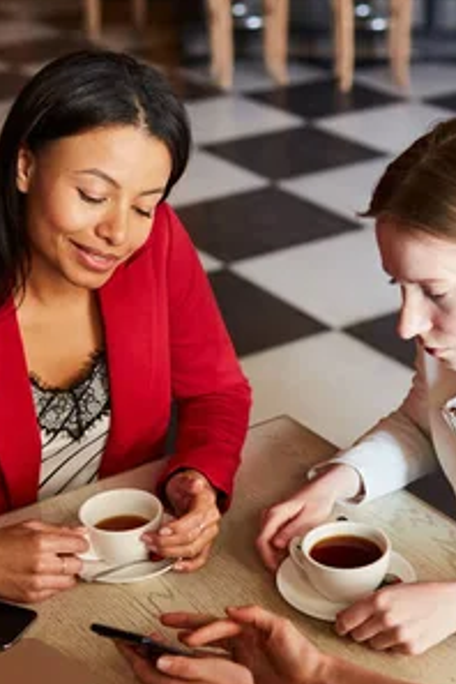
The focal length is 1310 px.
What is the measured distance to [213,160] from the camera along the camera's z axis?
470 cm

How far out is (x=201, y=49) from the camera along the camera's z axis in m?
6.16

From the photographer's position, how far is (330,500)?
1428mm

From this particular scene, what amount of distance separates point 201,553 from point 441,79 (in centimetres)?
463

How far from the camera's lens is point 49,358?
1661 millimetres

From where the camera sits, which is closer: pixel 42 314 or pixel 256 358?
pixel 42 314

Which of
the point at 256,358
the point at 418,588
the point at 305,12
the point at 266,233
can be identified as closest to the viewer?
the point at 418,588

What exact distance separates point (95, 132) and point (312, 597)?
583 mm

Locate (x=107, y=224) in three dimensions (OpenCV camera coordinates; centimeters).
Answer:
(-14, -14, 151)

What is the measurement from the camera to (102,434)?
171 centimetres

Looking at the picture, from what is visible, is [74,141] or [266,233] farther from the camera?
[266,233]

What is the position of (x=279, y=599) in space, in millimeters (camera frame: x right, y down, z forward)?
(51, 253, 1292)

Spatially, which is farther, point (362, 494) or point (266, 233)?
point (266, 233)

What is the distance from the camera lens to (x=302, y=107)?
17.4ft

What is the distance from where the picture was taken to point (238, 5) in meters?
5.90

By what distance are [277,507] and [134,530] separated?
168 mm

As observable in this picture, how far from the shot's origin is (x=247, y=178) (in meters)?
4.49

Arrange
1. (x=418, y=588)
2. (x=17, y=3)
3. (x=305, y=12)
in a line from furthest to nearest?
(x=17, y=3)
(x=305, y=12)
(x=418, y=588)

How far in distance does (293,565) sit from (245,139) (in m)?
3.74

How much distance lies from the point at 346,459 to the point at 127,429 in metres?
0.33

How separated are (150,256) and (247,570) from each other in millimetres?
489

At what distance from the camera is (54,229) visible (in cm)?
153

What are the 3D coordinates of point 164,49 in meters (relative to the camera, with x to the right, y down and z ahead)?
(-0.31, -1.45, 6.46)
